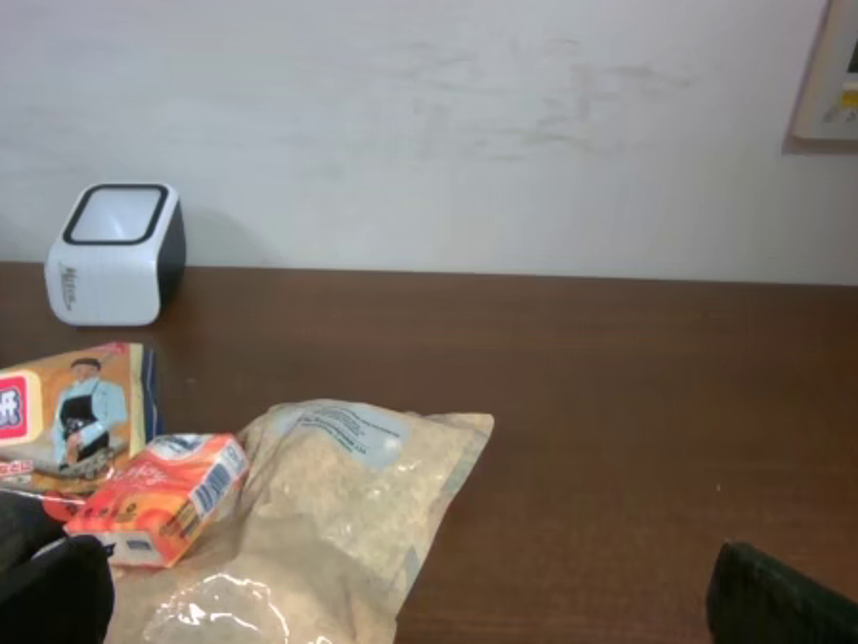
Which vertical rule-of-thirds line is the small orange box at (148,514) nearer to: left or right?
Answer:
left
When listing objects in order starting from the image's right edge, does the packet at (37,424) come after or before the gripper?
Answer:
after
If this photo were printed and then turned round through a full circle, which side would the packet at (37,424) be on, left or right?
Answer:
left
